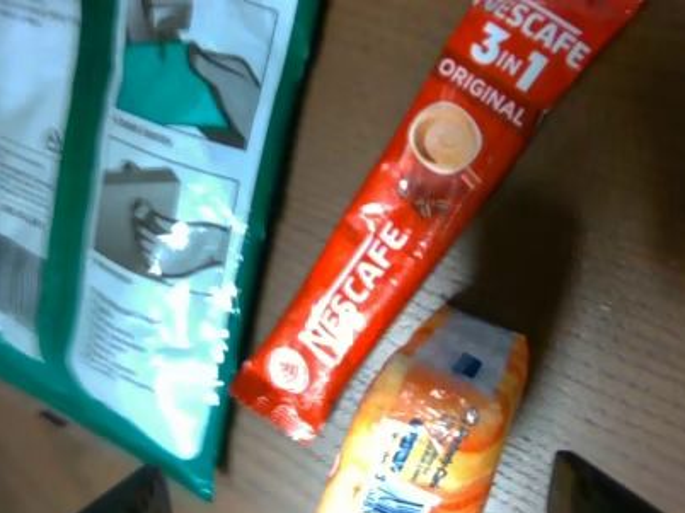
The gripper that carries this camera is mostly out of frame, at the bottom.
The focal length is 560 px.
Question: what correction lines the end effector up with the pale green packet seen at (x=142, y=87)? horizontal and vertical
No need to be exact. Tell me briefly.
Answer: Correction is 62 mm to the left and 62 mm up.

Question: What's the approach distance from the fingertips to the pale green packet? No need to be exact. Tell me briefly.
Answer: Still 106 mm.

